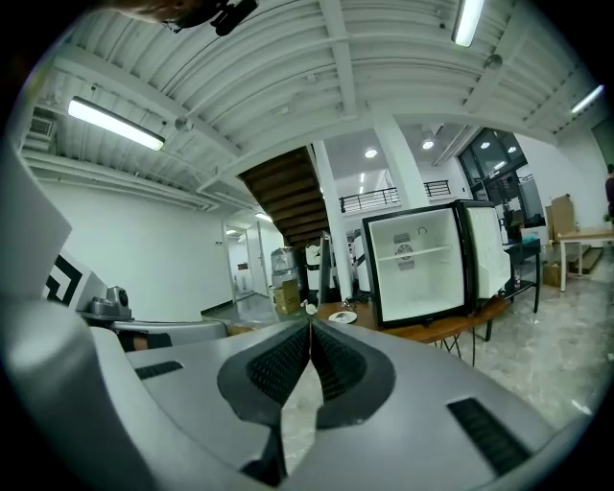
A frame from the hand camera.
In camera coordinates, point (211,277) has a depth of 4.0 m.
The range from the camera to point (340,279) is 2.2 m.
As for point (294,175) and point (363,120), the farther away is point (294,175).
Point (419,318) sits 0.7 m from the camera.
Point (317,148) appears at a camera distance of 2.4 m.
